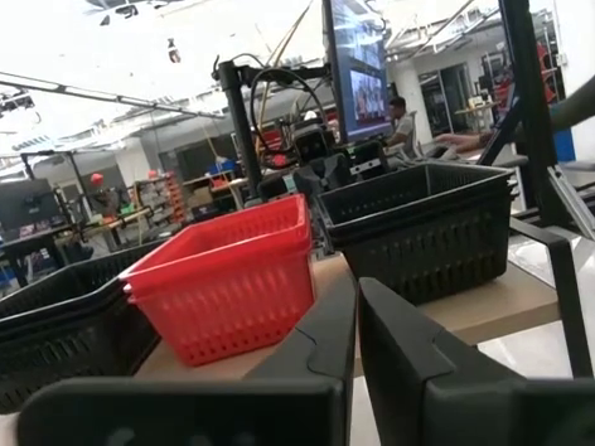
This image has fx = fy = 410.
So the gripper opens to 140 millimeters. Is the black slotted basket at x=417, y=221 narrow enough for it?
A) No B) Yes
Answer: B)
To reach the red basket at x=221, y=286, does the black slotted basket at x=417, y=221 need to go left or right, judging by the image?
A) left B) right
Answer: A)
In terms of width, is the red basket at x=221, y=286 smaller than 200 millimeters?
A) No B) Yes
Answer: B)
